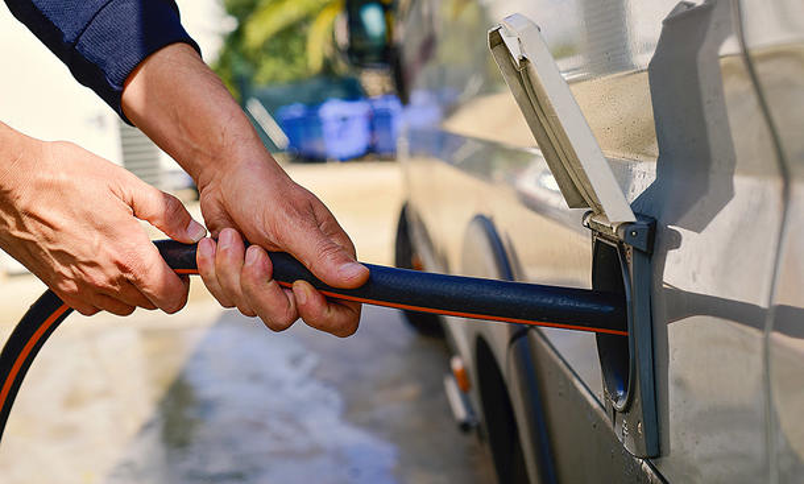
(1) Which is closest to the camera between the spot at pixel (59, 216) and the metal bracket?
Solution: the metal bracket
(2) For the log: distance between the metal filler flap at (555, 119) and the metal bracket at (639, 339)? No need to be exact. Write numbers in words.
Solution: sixteen centimetres
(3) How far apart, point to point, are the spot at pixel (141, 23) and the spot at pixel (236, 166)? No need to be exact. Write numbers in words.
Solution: sixteen centimetres
